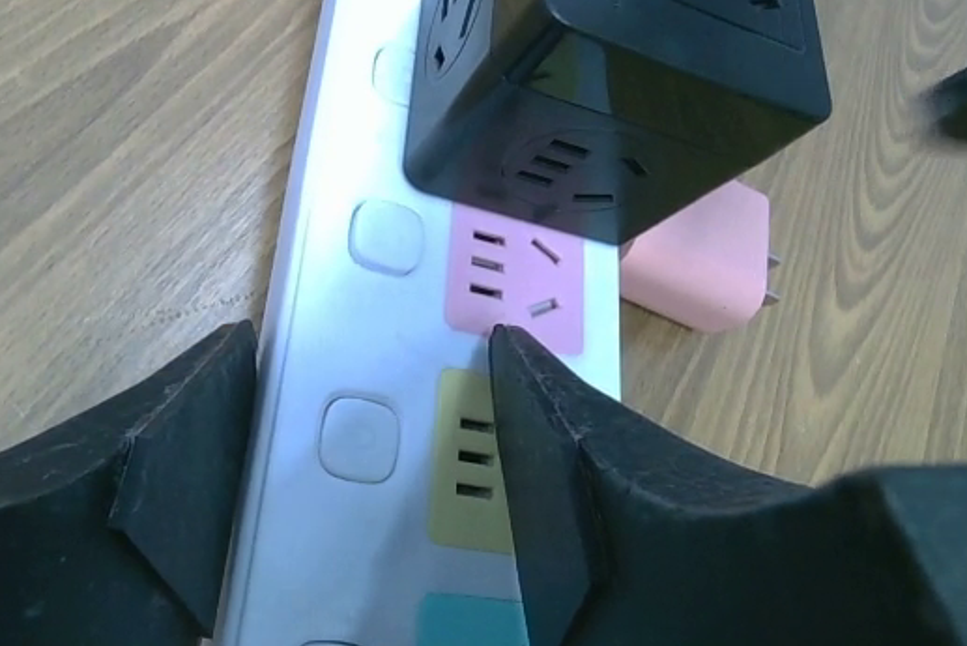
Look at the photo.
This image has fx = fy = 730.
How far away along the pointing direction is the black cube adapter @ x=618, y=42 from the gripper fingertips? Tell me briefly.
Around 1.4 cm to go.
Fingertips to the white power strip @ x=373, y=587, what's the distance? Tell me briefly.
Approximately 4.7 cm.
In order to align with the black cube adapter @ x=618, y=42, should the arm translate left or right? Tell me briefly.
Right for the black cube adapter @ x=618, y=42.
